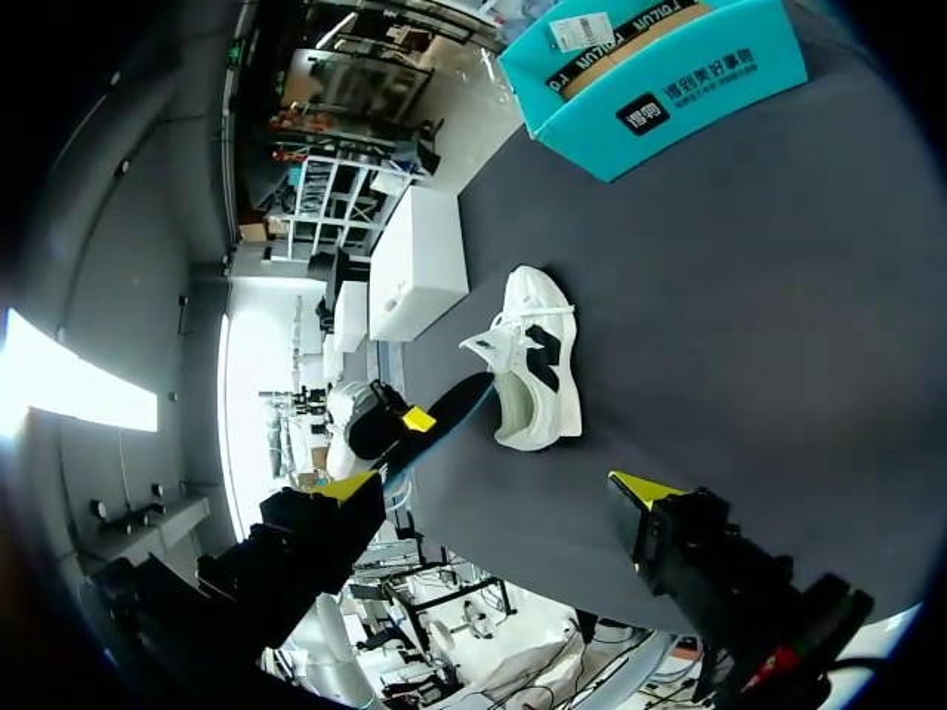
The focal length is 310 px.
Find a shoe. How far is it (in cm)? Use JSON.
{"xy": [527, 343], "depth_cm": 43.0}
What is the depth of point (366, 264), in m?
3.834
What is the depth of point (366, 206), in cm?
382.0
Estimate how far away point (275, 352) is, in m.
3.796
